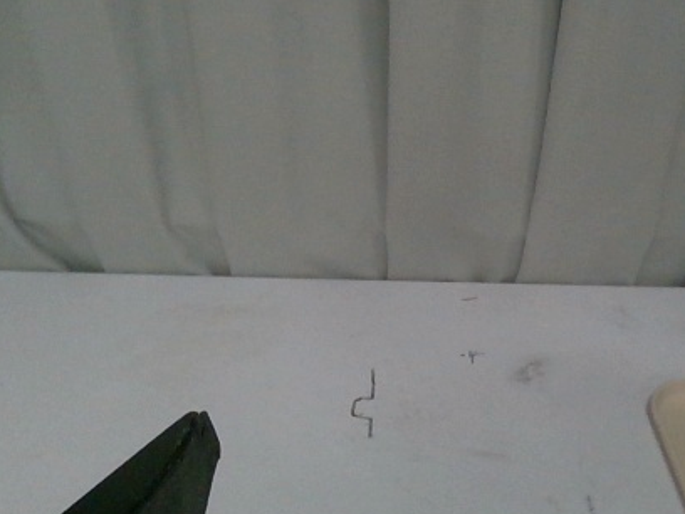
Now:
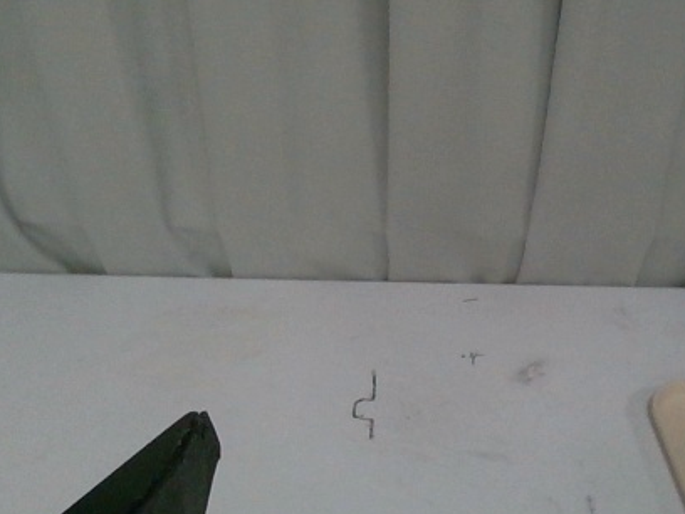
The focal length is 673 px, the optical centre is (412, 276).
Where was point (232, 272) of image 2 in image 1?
[231, 270]
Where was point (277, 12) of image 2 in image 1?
[277, 10]
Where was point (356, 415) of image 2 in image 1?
[355, 414]
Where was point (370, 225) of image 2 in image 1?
[369, 224]
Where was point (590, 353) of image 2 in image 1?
[589, 352]
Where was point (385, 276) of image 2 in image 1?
[384, 274]
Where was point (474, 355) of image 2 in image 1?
[473, 354]
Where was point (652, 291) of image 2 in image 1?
[651, 290]
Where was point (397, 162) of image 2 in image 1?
[396, 160]
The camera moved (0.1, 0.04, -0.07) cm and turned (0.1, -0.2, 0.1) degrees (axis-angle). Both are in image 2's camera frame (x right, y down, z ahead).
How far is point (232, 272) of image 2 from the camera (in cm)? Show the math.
Same point in image 1: (231, 270)
Lens distortion: small
Corrected for the turn = (231, 270) rotated by (-0.1, 0.2, -0.1) degrees = (234, 271)
Shift in x = 234 - 232 = 2 px, too small to triangulate
Estimated depth: about 60.7 cm
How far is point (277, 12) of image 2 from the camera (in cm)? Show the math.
Same point in image 1: (277, 10)
Lens distortion: small
Corrected for the turn = (277, 10) rotated by (-0.1, 0.2, -0.1) degrees = (279, 12)
Shift in x = 279 - 277 = 2 px, too small to triangulate
Estimated depth: about 45.9 cm
